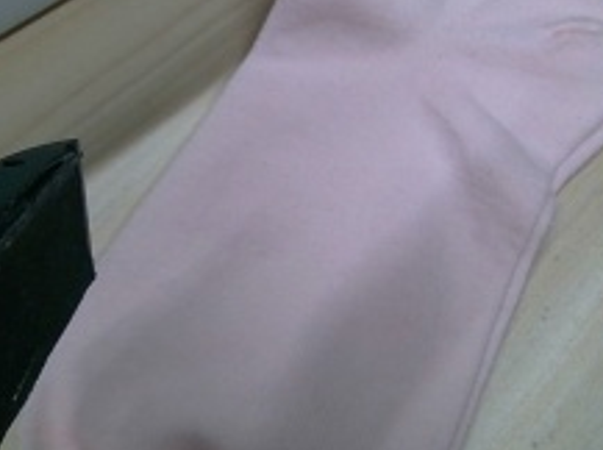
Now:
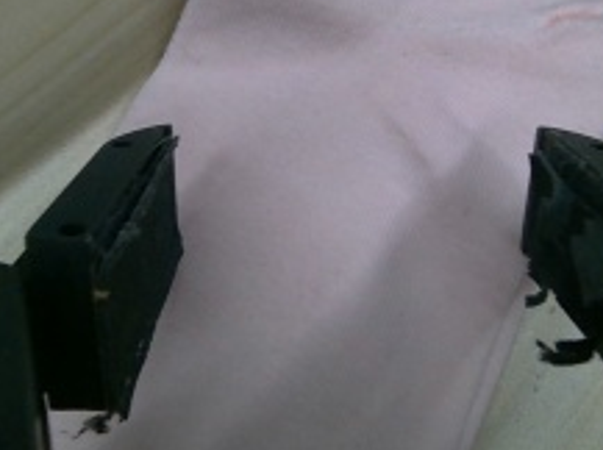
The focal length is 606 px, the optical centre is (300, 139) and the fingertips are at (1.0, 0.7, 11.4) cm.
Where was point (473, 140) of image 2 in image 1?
[494, 122]
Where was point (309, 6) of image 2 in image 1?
[366, 16]
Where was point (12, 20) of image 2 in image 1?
[130, 18]
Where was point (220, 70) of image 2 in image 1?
[296, 61]
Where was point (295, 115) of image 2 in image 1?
[354, 98]
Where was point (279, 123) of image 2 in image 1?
[341, 104]
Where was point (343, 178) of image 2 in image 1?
[392, 147]
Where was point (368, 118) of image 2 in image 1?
[411, 102]
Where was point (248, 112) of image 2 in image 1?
[318, 94]
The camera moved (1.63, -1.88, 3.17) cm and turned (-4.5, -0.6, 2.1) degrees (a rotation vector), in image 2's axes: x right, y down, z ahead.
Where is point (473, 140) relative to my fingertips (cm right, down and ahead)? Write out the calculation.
In image 1: (494, 122)
Lens distortion: small
Without the rotation = (494, 122) rotated by (4.5, 0.6, -2.1) degrees = (501, 67)
Disparity in y = 67 - 140 = -73 px
Pixels from centre = 67 - 139 = -72 px
Depth = (focal length · move down - pixels from centre · move ahead) / disparity = (606 · (-1.88) - (-72) · 3.17) / (-73) = (-1139.28 - (-228.24)) / (-73) = -911.04 / (-73) = 12.5 cm
Right of the camera = (x - centre x) · depth / focal length = (473 - 300) · 12.5 / 606 = 3.6 cm
Down from the camera = (y - centre y) · depth / focal length = (140 - 139) · 12.5 / 606 = 0.0 cm
From the fingertips = (right, down, depth) - fingertips = (3.6, 0.0, 12.5) - (1.0, 0.7, 11.4) = (2.6, -0.7, 1.1) cm
If I closed now, would that point be between the fingertips? maybe
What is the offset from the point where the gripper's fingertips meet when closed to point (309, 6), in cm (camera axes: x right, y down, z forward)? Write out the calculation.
In image 1: (366, 16)
Lens distortion: small
Without the rotation = (366, 16) rotated by (4.5, 0.6, -2.1) degrees = (368, -37)
Disparity in x = 368 - 309 = 59 px
Pixels from centre = 368 - 300 = 68 px
Depth = (focal length · move right - pixels from centre · move ahead) / disparity = (606 · 1.63 - 68 · 3.17) / 59 = (987.78 - 215.56) / 59 = 772.22 / 59 = 13.1 cm
Right of the camera = (x - centre x) · depth / focal length = (309 - 300) · 13.1 / 606 = 0.2 cm
Down from the camera = (y - centre y) · depth / focal length = (6 - 139) · 13.1 / 606 = -2.9 cm
From the fingertips = (right, down, depth) - fingertips = (0.2, -2.9, 13.1) - (1.0, 0.7, 11.4) = (-0.8, -3.6, 1.7) cm
If I closed now, would that point be between the fingertips? no
